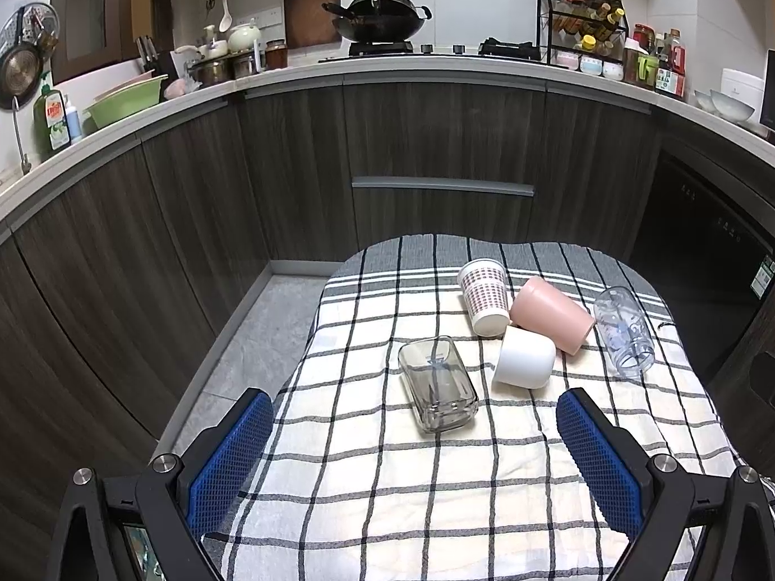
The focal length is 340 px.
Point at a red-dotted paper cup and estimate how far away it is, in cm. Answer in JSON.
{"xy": [481, 278], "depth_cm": 46.9}
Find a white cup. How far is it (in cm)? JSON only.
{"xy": [525, 362], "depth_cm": 36.2}
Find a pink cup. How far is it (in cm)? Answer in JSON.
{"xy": [541, 308], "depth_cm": 42.5}
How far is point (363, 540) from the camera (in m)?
0.25
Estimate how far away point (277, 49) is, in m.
1.12
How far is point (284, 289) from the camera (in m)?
1.32
